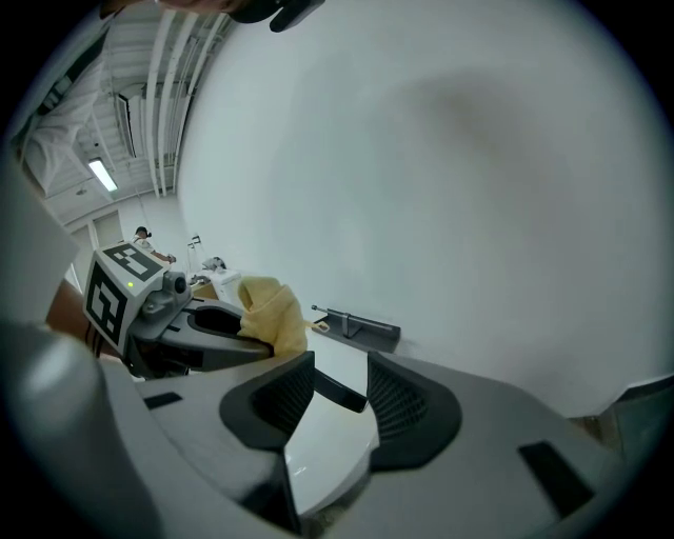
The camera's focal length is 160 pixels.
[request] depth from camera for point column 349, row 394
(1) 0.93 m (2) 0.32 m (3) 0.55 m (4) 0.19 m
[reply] 2
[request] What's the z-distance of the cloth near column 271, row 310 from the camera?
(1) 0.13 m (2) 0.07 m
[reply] 1
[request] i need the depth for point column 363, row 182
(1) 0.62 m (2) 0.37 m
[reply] 2
